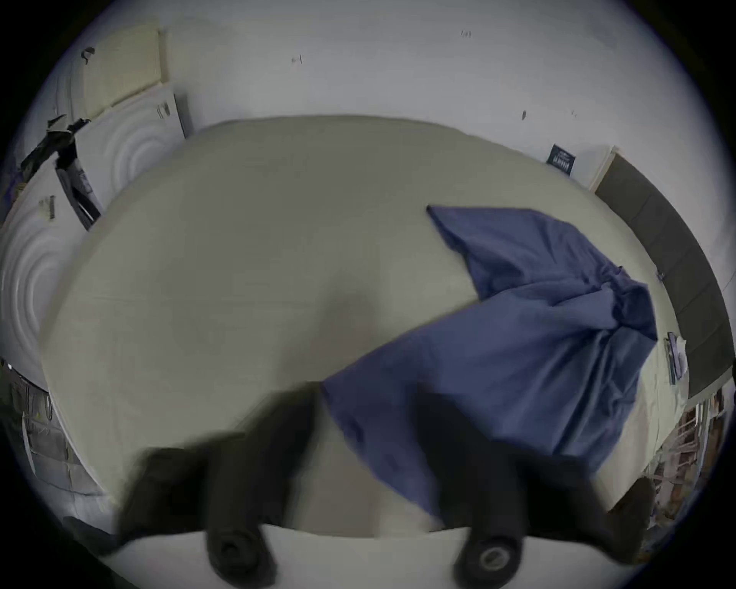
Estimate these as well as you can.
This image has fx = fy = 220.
In this picture, how far from the camera is the point at (x=225, y=248) in mm?
=> 212
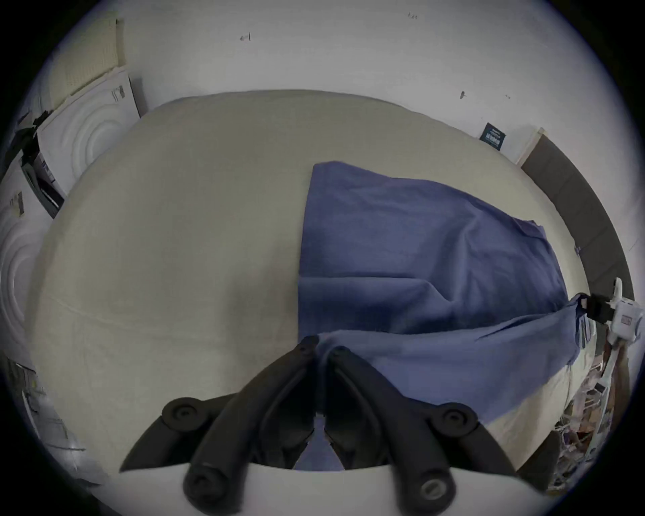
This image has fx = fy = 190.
In this picture, how far from the camera is the point at (x=195, y=128) in mm?
=> 323
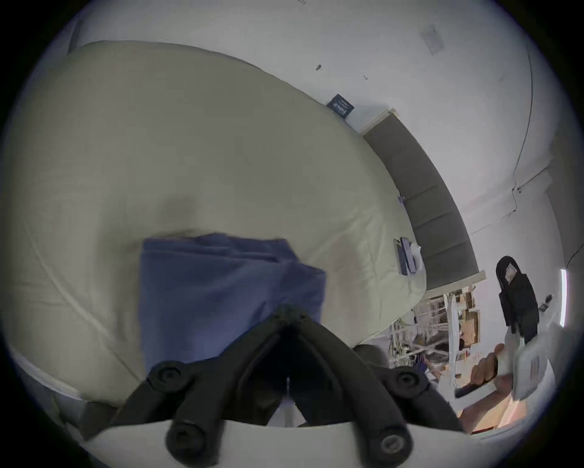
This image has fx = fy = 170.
In this picture, how far from the camera is the point at (x=214, y=194) in mm?
=> 225
